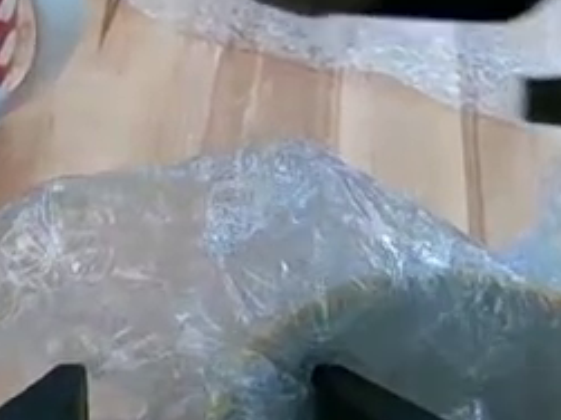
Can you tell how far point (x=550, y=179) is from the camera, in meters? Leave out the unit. 0.304
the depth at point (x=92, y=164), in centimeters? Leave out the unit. 24.9
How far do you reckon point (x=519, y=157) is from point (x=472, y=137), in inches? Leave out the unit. 0.8
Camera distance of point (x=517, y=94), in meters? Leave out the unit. 0.336
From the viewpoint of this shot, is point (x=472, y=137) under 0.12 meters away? No.
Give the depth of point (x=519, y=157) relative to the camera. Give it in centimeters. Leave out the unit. 30.9
